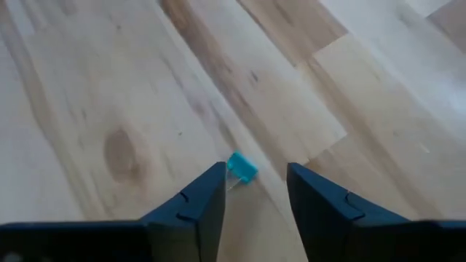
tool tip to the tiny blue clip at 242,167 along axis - 0.010 m.
